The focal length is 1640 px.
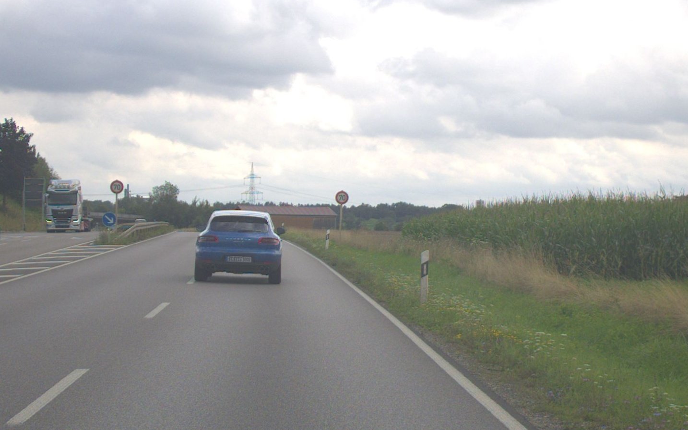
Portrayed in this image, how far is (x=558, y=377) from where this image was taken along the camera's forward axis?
15838mm

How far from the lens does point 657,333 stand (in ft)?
71.4

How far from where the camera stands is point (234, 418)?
40.3ft

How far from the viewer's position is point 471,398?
46.3 ft

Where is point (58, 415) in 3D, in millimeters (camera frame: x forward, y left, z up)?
(12179, 2120, -1485)

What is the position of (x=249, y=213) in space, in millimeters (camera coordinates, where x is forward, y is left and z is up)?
(35484, 2043, 40)

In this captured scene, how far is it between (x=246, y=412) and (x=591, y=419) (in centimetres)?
271

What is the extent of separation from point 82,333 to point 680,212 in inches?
1036

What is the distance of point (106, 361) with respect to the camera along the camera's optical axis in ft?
54.4

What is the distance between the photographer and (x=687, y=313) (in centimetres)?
2190

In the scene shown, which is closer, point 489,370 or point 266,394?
point 266,394

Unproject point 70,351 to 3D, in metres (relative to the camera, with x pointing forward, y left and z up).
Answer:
(17.82, 2.97, -1.47)

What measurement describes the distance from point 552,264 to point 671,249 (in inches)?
340

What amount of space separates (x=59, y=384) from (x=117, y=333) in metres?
5.95

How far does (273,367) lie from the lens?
644 inches

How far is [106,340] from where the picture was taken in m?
19.4

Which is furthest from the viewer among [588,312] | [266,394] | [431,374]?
[588,312]

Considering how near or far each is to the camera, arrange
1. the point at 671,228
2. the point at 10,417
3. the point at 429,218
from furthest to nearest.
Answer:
the point at 429,218
the point at 671,228
the point at 10,417

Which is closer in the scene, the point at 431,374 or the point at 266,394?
the point at 266,394

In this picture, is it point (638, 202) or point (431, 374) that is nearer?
point (431, 374)

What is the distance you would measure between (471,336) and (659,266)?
76.6 feet

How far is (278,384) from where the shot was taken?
14767mm

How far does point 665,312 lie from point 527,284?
12395 millimetres
